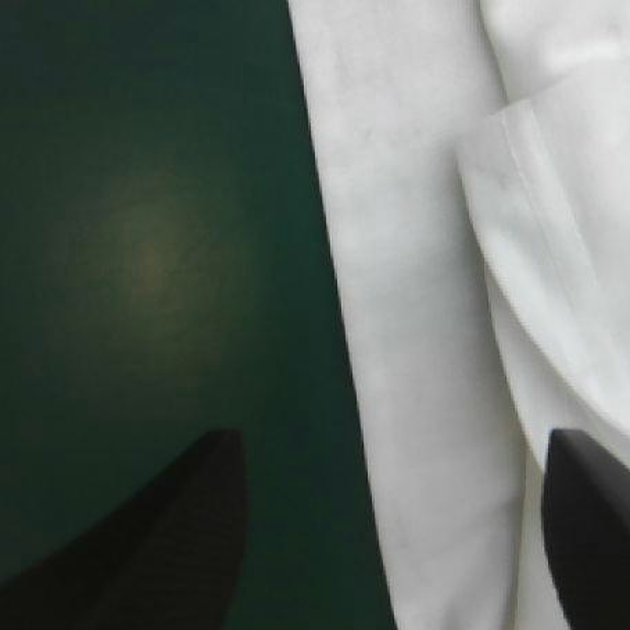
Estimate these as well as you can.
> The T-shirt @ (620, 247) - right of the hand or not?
Yes.
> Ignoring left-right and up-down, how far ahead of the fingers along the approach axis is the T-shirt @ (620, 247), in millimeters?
49 millimeters.
